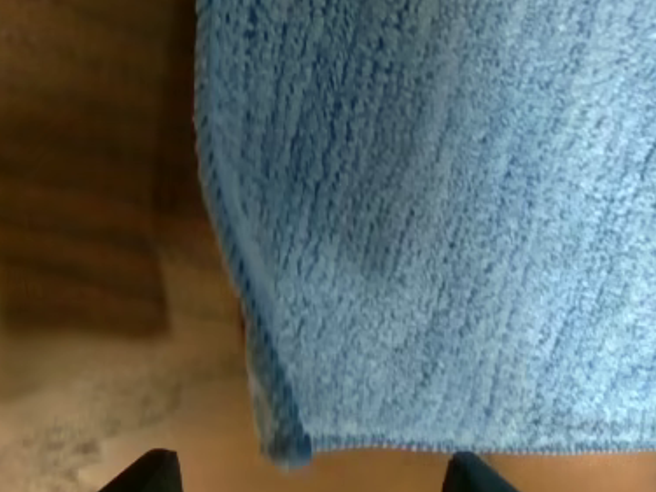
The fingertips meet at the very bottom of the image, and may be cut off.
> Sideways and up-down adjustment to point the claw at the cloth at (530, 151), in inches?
Right: 2.1 inches / up: 1.6 inches.
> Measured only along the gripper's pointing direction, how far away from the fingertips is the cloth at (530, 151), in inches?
2.4 inches.
